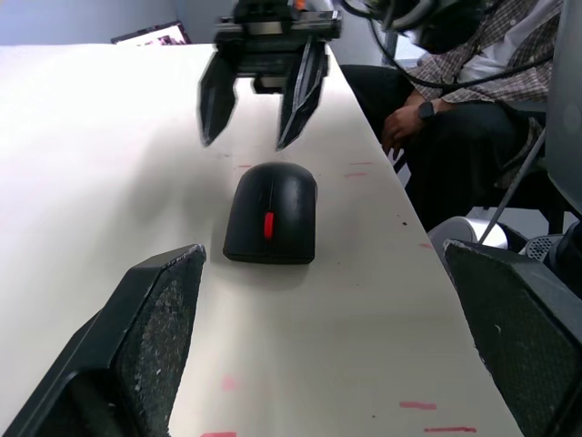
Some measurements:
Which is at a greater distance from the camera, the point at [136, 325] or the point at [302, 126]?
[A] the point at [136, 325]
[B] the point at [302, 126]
B
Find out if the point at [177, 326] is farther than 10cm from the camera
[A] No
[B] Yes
A
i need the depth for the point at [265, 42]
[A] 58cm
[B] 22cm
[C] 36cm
B
